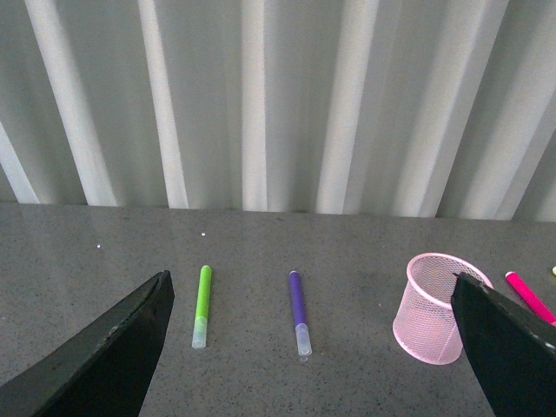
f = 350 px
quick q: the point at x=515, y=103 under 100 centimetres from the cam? yes
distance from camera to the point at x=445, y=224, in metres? roughly 0.669 metres
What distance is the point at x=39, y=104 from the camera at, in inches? roughly 23.5 inches
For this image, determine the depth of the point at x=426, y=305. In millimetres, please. roughly 360 millimetres
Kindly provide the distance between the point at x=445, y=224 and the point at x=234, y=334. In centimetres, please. roughly 46.8 centimetres
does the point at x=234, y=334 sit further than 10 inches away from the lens yes
